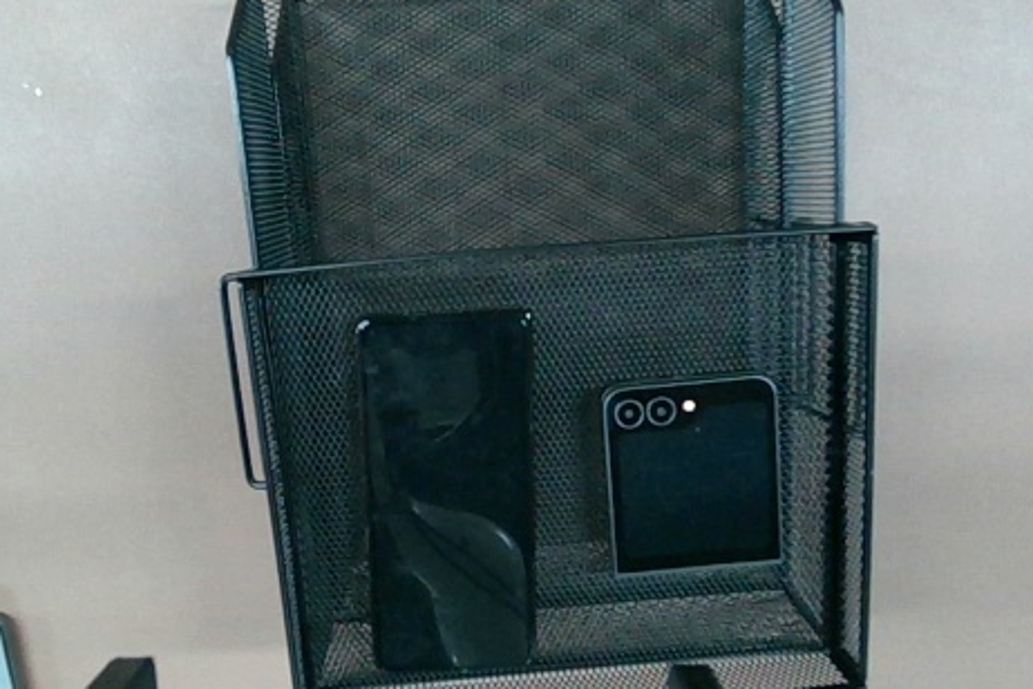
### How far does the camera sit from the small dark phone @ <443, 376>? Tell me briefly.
Looks like 14 in.

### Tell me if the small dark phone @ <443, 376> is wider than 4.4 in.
No

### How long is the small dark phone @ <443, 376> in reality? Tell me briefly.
My estimate is 6 in.

